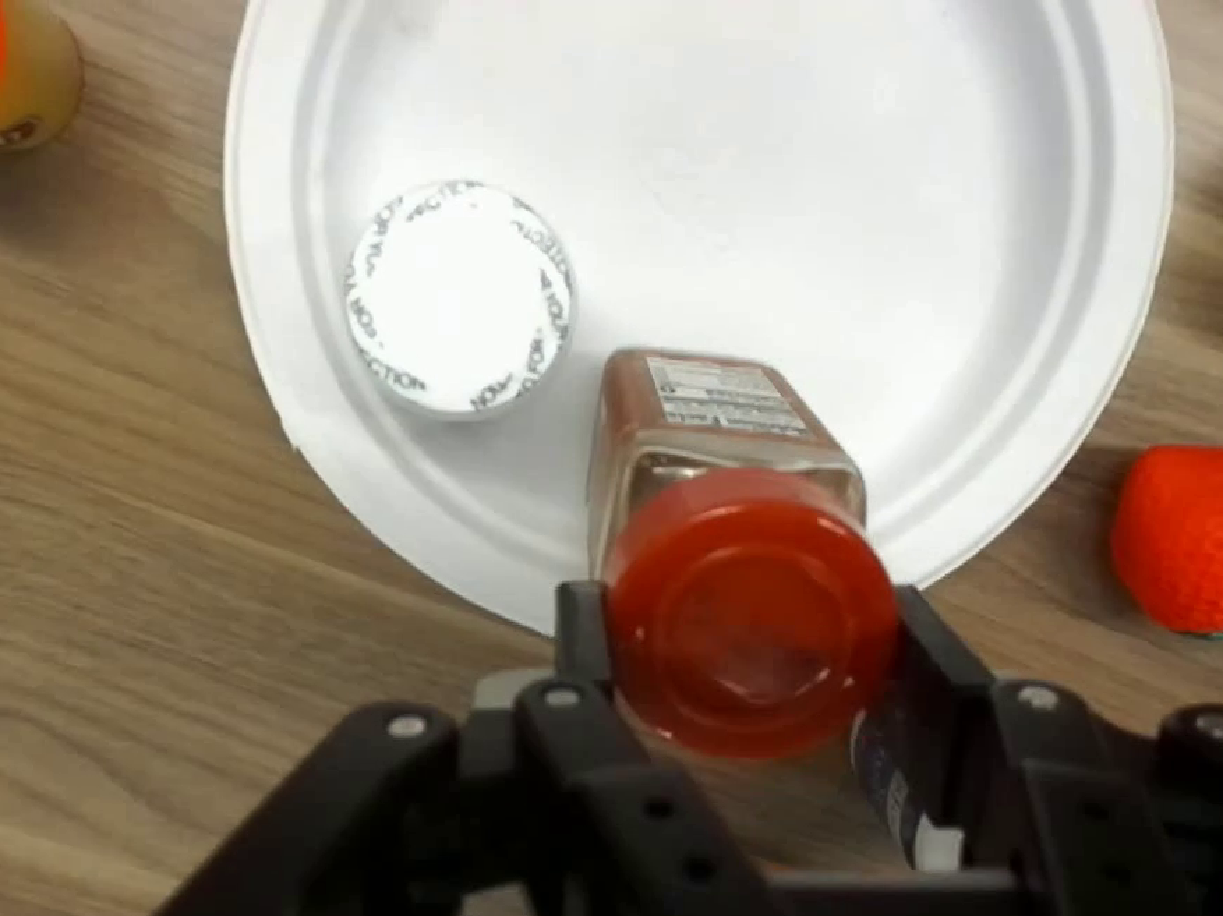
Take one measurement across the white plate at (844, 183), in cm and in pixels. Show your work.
True span: about 21.3 cm
Opposite edges: (244, 315), (1142, 315)
Span in pixels = 1142 - 244 = 898 px
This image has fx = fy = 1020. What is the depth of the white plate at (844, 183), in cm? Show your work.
Depth = focal length * true span / span in pixels = 1020 * 21.3 / 898 = 24.2 cm
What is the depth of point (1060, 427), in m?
0.25
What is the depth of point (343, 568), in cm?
27.6
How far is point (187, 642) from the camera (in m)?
0.28
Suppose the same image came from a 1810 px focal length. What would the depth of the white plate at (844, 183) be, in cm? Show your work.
Depth = focal length * true span / span in pixels = 1810 * 21.3 / 898 = 42.9 cm
